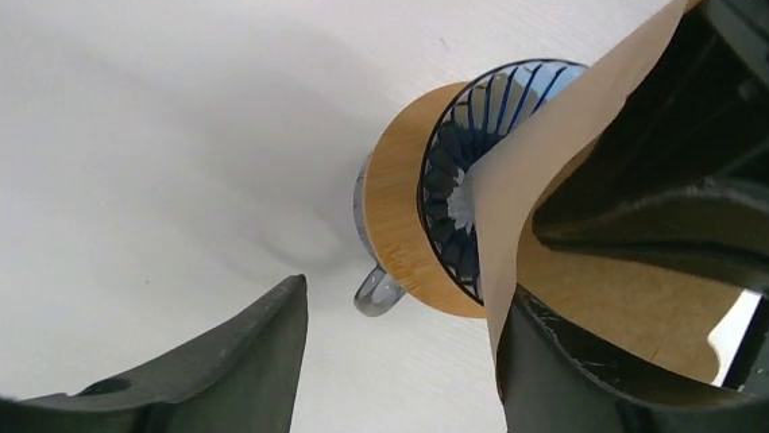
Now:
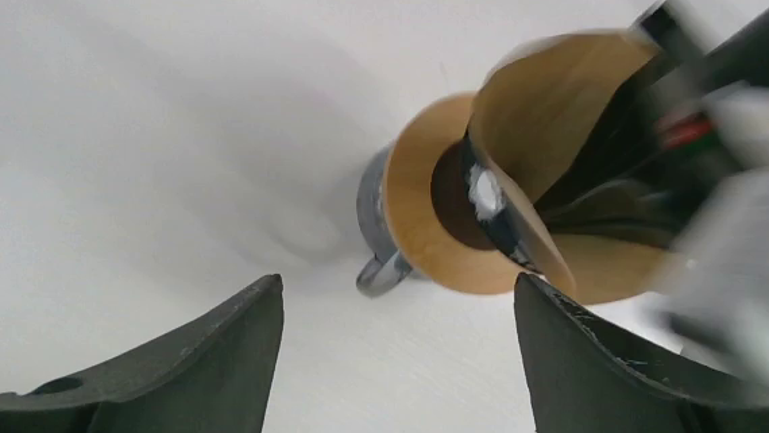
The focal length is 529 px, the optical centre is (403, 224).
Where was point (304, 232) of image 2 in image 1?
[300, 242]
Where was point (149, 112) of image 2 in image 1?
[127, 128]
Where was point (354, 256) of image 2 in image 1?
[358, 264]
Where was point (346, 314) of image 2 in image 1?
[351, 326]
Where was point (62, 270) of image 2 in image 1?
[58, 300]
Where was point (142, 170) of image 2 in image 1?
[126, 190]
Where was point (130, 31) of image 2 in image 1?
[99, 42]
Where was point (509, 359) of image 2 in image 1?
hidden
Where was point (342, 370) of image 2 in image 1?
[351, 384]
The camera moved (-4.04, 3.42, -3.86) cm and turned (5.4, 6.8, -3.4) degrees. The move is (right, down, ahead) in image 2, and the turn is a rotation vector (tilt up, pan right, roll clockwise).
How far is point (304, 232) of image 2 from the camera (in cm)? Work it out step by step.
Match in image 1: (300, 242)
Lens distortion: small
Corrected for the turn = (300, 242) rotated by (-5.4, -6.8, 3.4) degrees = (229, 285)
Parallax in x = 229 - 304 = -75 px
Pixels from centre = 229 - 403 = -174 px
Depth = (focal length × move right - pixels from centre × move ahead) / parallax = (529 × (-4.04) - (-174) × (-3.86)) / (-75) = (-2137.16 - 671.64) / (-75) = -2808.8 / (-75) = 37.5 cm
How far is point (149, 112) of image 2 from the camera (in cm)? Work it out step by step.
Match in image 1: (127, 128)
Lens distortion: small
Corrected for the turn = (127, 128) rotated by (-5.4, -6.8, 3.4) degrees = (52, 155)
Parallax in x = 52 - 149 = -97 px
Pixels from centre = 52 - 403 = -351 px
Depth = (focal length × move right - pixels from centre × move ahead) / parallax = (529 × (-4.04) - (-351) × (-3.86)) / (-97) = (-2137.16 - 1354.86) / (-97) = -3492.02 / (-97) = 36.0 cm
